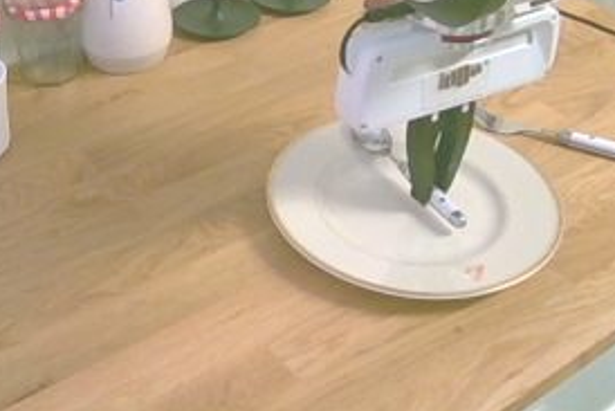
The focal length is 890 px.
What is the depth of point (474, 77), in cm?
70.7
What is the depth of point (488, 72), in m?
0.711
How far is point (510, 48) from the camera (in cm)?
71.1
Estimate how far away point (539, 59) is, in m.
0.728
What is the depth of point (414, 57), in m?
0.673
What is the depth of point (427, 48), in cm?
67.1
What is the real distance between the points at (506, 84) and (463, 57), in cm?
5.7
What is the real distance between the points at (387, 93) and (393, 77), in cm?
1.3
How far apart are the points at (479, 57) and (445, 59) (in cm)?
3.3
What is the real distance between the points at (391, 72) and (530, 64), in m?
0.138
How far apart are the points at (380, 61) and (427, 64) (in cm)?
4.8
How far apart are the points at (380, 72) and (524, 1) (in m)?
0.145
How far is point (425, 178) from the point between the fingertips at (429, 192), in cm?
3.0
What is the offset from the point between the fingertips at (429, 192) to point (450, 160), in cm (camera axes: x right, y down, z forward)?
1.0, -2.8, -2.6
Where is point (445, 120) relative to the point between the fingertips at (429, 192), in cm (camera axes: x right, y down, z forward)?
0.3, -6.1, -4.0
